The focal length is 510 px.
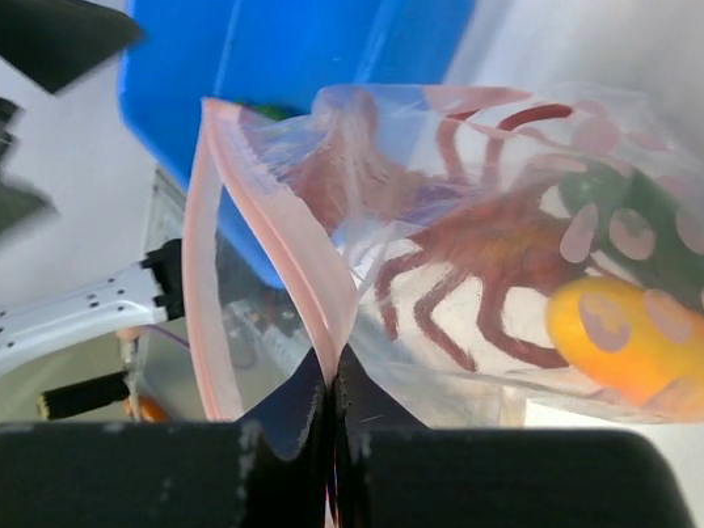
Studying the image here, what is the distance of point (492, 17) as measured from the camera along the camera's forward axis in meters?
0.41

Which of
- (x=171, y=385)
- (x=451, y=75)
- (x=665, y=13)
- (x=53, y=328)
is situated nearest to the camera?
(x=665, y=13)

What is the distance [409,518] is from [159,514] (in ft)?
0.05

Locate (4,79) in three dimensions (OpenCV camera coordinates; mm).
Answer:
(-447, -237, 630)

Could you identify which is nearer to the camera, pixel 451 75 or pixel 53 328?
pixel 451 75

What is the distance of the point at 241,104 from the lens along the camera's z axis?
0.65m

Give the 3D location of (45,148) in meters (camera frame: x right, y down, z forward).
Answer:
(-0.443, -0.167, 0.708)

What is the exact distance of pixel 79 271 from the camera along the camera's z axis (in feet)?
2.78

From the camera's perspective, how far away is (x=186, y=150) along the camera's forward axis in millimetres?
591

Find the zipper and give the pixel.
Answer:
(275, 235)

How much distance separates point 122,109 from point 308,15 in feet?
0.86

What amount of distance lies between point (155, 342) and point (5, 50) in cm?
77.1

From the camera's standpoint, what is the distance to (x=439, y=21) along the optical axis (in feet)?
1.24

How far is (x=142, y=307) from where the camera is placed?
54.5 centimetres

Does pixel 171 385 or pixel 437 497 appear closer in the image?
pixel 437 497

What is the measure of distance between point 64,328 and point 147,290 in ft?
0.30

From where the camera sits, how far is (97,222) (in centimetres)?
82.5

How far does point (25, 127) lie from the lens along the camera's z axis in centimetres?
67.7

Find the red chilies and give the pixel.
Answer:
(498, 248)
